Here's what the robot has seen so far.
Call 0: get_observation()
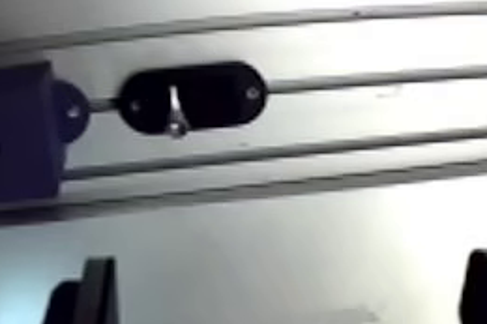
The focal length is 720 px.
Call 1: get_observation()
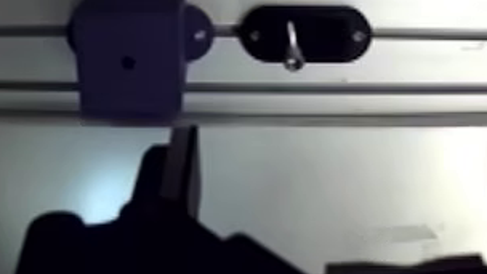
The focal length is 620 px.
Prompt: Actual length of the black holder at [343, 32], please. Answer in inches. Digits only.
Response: 4.3

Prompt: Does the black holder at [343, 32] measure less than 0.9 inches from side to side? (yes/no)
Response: no

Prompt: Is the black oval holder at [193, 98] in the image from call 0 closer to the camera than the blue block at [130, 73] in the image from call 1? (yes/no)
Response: no

